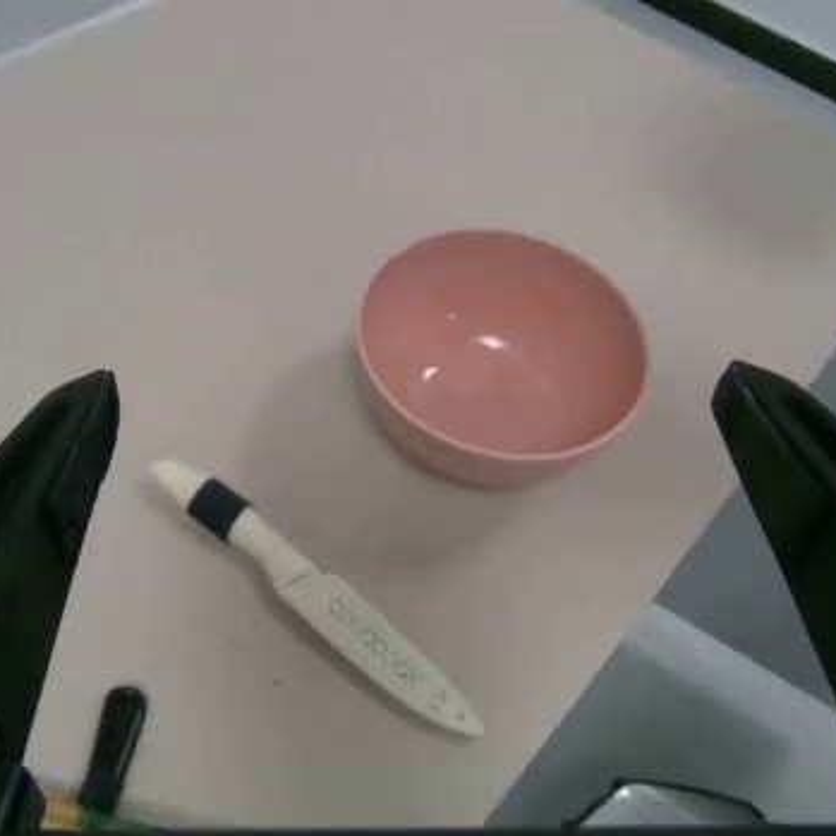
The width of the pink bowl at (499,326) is 5.7 inches.
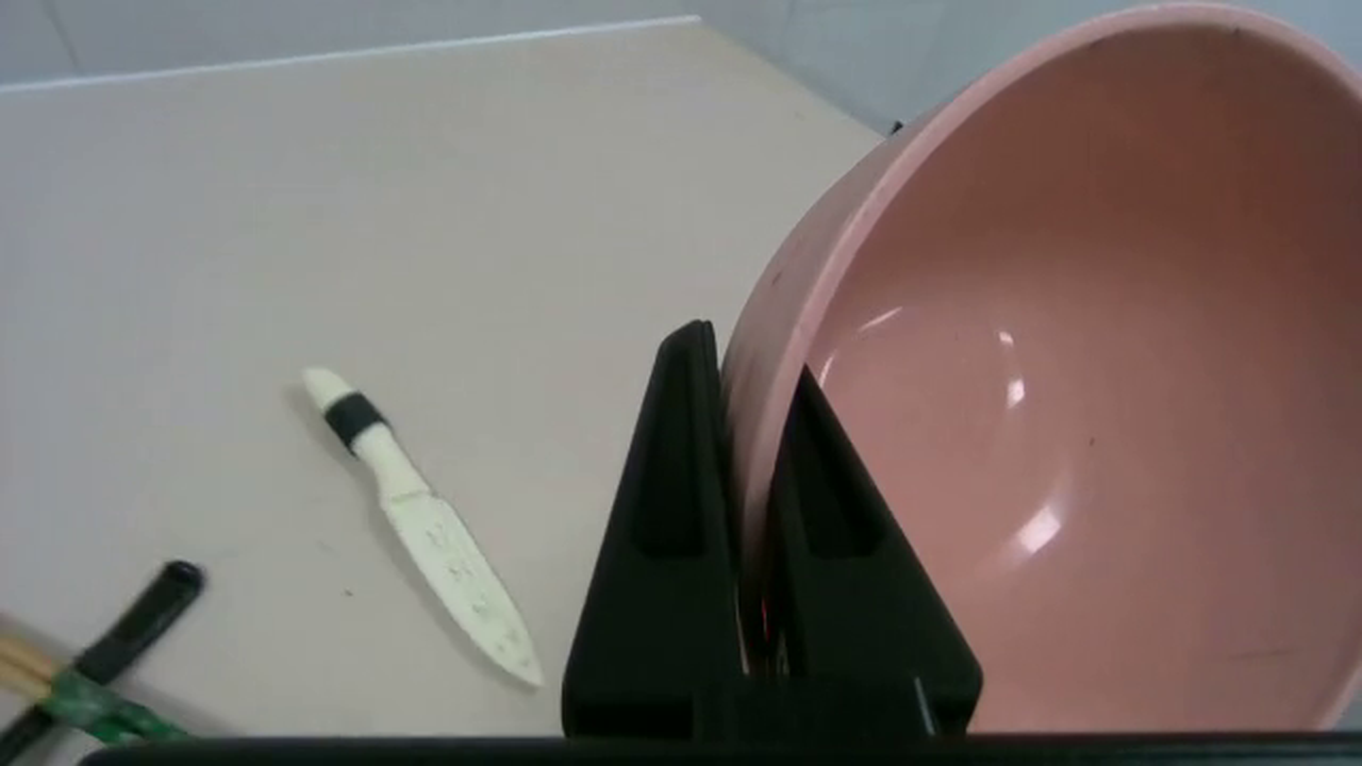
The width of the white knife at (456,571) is 1.1 inches.
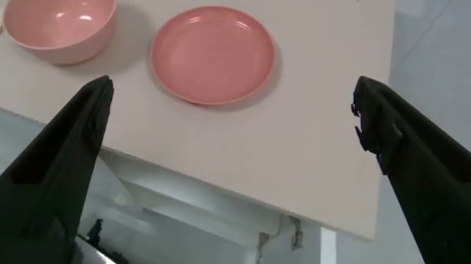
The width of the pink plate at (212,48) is 6.5 inches.
